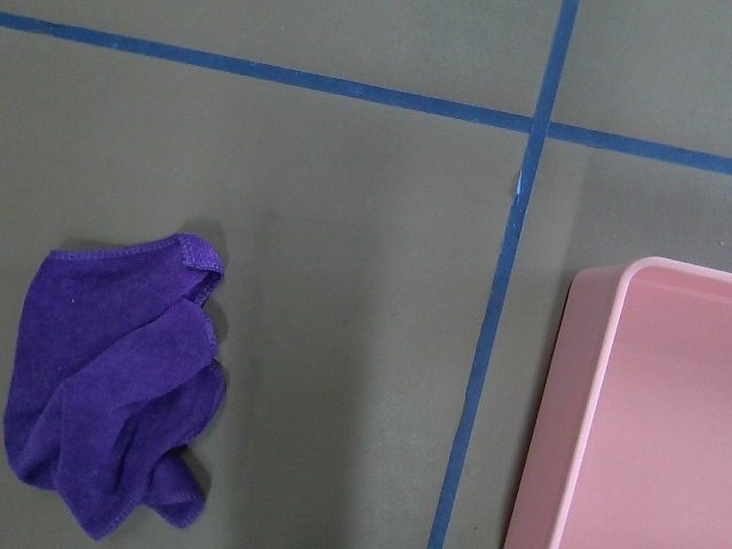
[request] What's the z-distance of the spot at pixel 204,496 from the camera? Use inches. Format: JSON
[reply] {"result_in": 14.6}
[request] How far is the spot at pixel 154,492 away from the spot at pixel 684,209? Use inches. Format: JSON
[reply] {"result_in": 15.2}
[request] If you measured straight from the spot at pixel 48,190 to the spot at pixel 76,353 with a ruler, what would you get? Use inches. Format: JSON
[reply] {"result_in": 4.6}
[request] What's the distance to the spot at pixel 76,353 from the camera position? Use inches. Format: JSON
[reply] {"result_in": 13.8}
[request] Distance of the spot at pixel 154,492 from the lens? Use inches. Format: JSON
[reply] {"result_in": 13.9}
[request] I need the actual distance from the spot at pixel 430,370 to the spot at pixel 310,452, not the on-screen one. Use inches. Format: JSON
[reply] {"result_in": 3.9}
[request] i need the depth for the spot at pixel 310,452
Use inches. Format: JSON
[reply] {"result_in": 14.2}
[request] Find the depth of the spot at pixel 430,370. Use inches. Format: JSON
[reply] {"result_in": 13.8}
